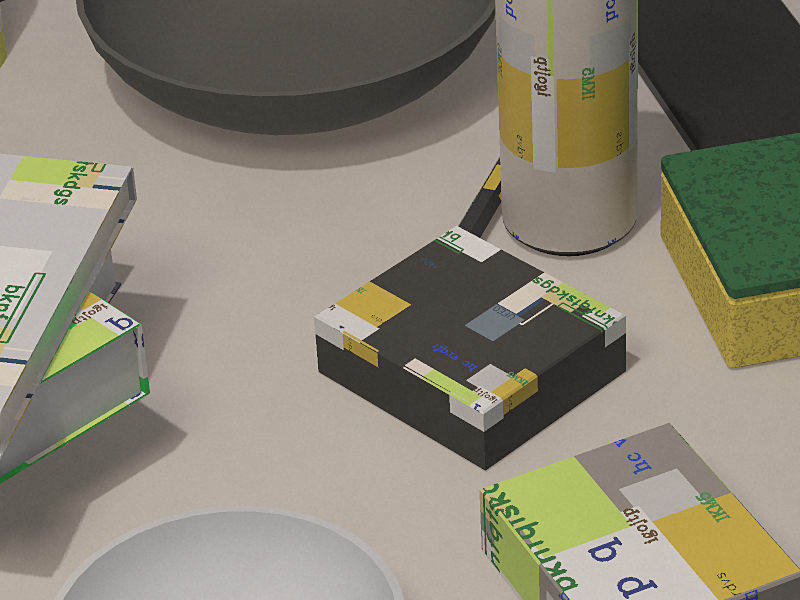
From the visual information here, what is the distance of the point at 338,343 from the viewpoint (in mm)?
1080

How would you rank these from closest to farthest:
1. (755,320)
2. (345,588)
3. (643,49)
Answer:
(345,588) → (755,320) → (643,49)

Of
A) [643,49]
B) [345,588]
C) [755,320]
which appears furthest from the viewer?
[643,49]

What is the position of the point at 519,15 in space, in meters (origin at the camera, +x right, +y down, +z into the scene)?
(0.044, -0.104, 1.088)

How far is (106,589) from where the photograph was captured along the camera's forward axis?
0.984m

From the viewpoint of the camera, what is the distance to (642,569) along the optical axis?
96.4cm

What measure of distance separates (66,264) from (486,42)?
1.025ft

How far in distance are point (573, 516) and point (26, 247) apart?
8.40 inches

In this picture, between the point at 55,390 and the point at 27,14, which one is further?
the point at 27,14

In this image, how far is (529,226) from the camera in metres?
1.144

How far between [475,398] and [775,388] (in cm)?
11.7

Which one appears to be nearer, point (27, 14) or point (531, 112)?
point (531, 112)

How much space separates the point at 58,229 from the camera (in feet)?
3.413

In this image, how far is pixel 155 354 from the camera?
1113 millimetres

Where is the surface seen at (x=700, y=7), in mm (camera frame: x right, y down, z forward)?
(129, -126, 1277)

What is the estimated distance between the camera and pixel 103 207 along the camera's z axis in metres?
1.050

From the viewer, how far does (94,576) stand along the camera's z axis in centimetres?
98.2

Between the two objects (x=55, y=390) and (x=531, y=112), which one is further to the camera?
(x=531, y=112)

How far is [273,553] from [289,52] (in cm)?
33.3

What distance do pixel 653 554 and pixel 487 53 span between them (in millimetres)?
358

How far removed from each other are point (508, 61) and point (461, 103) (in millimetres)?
134

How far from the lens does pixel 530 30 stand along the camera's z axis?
1089mm

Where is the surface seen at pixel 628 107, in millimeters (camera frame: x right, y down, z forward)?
(86, -73, 1119)
